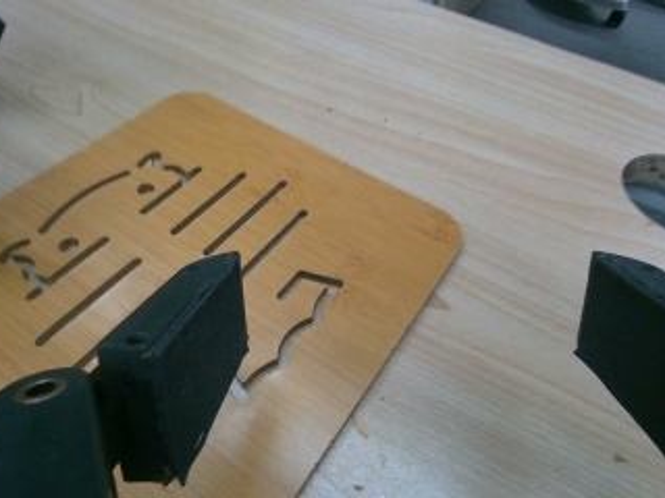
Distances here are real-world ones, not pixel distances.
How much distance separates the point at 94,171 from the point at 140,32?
0.106 m

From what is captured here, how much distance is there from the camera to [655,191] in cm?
18.6

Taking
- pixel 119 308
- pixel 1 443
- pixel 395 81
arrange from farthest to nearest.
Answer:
pixel 395 81
pixel 119 308
pixel 1 443

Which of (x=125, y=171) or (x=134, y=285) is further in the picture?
(x=125, y=171)

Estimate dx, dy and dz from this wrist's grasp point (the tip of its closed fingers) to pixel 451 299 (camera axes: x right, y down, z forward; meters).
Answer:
(0.020, 0.010, 0.033)

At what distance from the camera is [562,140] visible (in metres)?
0.194

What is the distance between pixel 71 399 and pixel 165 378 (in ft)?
0.035

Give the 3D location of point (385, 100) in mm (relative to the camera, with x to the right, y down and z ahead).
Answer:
(25, -69, 208)

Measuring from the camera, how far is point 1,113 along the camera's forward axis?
199mm

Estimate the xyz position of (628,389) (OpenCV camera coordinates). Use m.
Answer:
(0.053, 0.025, 0.076)

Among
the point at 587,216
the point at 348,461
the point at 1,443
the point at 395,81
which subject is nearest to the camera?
the point at 1,443

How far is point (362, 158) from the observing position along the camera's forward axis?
0.604 feet

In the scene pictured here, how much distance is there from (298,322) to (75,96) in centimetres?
15.2

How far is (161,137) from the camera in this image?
0.612 feet

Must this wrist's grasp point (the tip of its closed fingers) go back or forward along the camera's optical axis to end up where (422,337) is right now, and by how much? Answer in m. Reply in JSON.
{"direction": "forward", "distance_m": 0.025}

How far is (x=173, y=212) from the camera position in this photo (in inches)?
6.41

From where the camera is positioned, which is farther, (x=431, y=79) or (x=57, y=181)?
(x=431, y=79)

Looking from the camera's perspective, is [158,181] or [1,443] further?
[158,181]

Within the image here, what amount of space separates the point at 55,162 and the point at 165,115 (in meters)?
0.045

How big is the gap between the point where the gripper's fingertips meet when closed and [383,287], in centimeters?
3.3

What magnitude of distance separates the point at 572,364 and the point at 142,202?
0.153 m

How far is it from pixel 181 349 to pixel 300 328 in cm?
7.2

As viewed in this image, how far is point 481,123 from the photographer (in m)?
0.200

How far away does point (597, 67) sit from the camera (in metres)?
0.231

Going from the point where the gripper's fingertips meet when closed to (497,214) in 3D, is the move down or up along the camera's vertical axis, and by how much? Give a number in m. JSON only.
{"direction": "up", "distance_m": 0.020}

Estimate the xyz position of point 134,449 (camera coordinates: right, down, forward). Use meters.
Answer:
(-0.027, 0.028, 0.065)

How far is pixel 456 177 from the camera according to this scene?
0.586 feet
